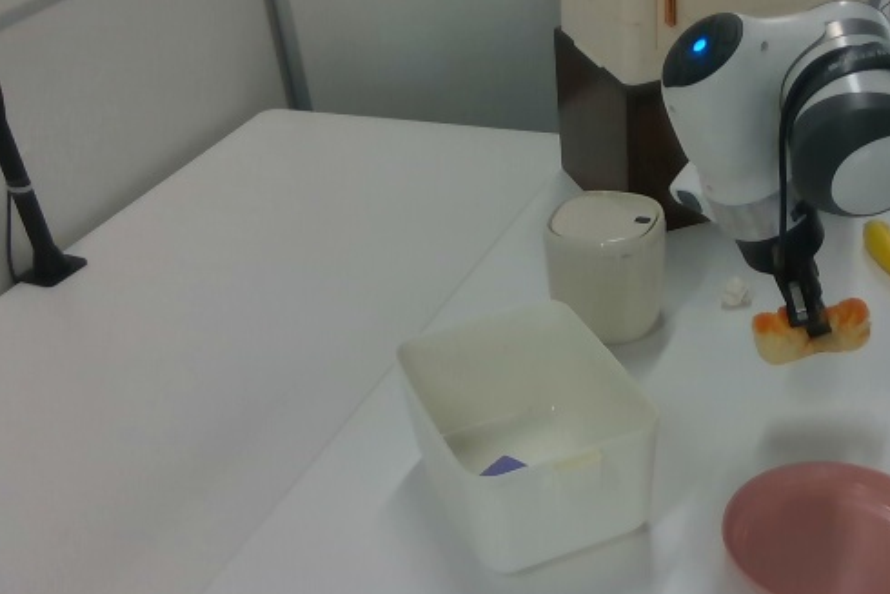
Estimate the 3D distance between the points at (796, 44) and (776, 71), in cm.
2.4
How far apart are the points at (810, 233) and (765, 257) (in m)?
0.043
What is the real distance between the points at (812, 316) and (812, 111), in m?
0.240
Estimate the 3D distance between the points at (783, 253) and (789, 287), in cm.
4.6
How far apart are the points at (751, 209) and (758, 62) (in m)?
0.128
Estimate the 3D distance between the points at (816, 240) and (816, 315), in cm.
6.6
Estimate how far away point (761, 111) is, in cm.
83.7
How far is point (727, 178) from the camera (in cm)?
88.2
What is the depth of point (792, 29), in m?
0.820
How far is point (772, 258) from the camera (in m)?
0.959
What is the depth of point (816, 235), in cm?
95.9
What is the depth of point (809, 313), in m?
0.986
